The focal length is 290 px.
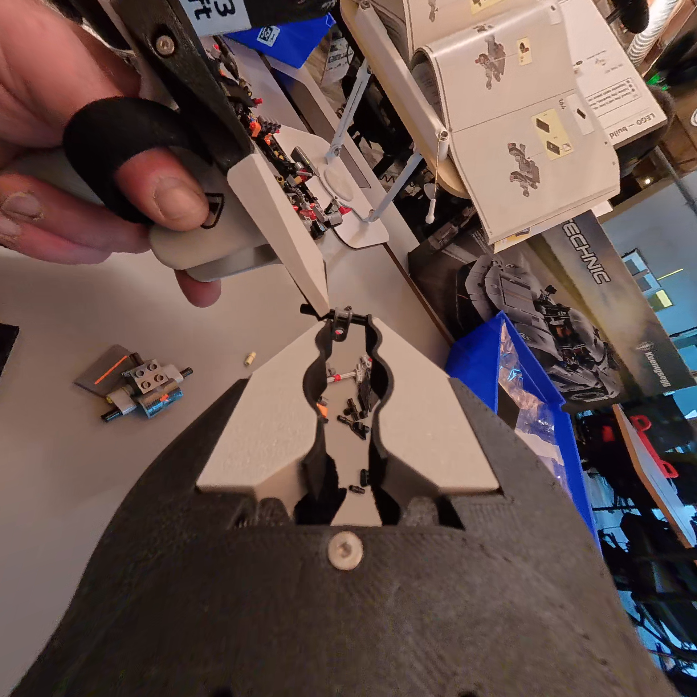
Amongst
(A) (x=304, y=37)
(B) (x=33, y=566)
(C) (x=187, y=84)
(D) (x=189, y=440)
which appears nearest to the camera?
(D) (x=189, y=440)

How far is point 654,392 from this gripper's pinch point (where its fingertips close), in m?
0.574

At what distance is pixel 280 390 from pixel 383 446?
0.116 feet

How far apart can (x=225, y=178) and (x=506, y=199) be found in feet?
1.164

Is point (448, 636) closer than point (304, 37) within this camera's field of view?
Yes

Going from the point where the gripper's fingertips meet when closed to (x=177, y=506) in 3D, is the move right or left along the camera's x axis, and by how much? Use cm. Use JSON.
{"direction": "left", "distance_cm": 3.5}

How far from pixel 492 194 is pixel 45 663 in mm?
442

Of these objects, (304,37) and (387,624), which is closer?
(387,624)

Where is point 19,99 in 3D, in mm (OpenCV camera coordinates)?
(-108, -82, 96)

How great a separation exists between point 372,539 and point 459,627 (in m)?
0.016

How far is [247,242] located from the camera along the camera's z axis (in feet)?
0.397

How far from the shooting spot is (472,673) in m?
0.038

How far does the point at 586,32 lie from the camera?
382 mm

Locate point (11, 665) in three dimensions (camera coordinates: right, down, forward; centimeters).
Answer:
(-13.6, 12.8, 11.8)

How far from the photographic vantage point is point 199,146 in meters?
0.108

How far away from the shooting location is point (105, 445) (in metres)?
0.166

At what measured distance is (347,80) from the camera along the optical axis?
6.519 feet

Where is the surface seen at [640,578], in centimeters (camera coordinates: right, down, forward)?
(151.5, 119.6, 151.9)

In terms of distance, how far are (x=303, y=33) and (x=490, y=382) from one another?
701 millimetres

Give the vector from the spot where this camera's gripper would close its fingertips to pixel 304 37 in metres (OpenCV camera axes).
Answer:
(-0.084, -0.572, 0.400)

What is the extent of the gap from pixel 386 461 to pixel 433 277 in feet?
1.674

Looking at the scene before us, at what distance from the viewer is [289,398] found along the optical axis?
8.5cm

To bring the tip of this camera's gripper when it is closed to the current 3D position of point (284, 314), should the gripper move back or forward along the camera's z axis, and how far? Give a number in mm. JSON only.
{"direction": "forward", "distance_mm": 148}

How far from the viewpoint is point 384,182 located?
2192 mm

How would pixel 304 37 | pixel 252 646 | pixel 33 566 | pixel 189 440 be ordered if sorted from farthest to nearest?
1. pixel 304 37
2. pixel 33 566
3. pixel 189 440
4. pixel 252 646

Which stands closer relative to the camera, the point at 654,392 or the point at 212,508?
the point at 212,508

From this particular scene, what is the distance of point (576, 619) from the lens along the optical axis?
0.042 m
